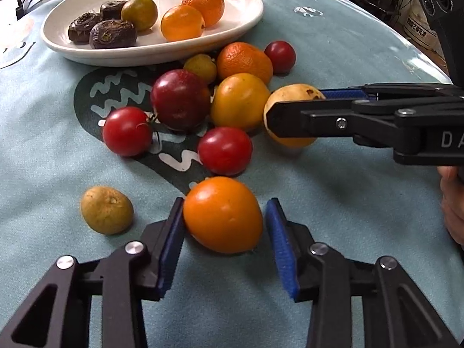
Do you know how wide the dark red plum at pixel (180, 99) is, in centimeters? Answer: 3.9 cm
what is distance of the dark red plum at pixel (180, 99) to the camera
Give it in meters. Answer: 0.138 m
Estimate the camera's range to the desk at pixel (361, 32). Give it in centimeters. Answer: 30.0 cm
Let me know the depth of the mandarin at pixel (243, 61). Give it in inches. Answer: 6.4 in
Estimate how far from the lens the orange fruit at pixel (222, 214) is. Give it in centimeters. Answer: 9.7 cm
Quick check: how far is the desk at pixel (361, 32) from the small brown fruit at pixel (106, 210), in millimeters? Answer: 392 mm
